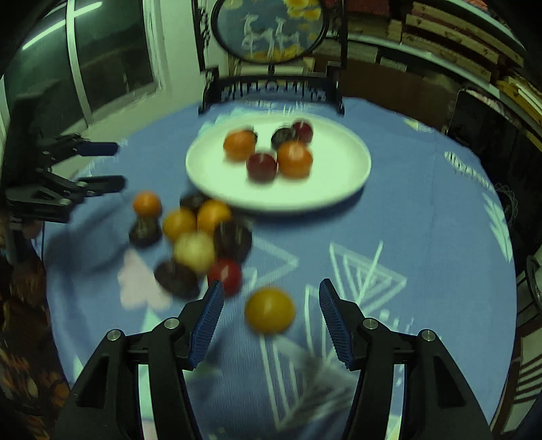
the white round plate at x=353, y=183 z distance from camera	22.9 centimetres
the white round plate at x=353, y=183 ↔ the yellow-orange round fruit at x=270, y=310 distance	17.4 centimetres
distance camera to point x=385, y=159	31.0 centimetres
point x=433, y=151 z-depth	33.9 centimetres
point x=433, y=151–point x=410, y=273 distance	35.5 centimetres
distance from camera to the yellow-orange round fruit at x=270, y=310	13.3 centimetres
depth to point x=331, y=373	12.4 centimetres
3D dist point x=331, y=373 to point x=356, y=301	6.5 centimetres
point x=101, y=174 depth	32.4 centimetres
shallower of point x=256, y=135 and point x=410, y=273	point x=410, y=273
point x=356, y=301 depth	16.3 centimetres
